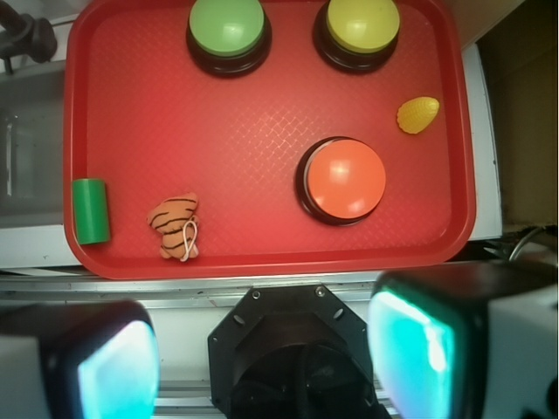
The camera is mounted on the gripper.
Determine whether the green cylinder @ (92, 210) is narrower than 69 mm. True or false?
true
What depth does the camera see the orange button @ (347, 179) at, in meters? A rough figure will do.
The camera is 0.25 m from the orange button @ (347, 179).
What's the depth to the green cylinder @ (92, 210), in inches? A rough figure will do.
Somewhere near 10 in.
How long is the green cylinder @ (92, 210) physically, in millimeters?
Somewhere around 61 mm.
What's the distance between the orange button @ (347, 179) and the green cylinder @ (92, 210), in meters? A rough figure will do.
Approximately 0.24 m.
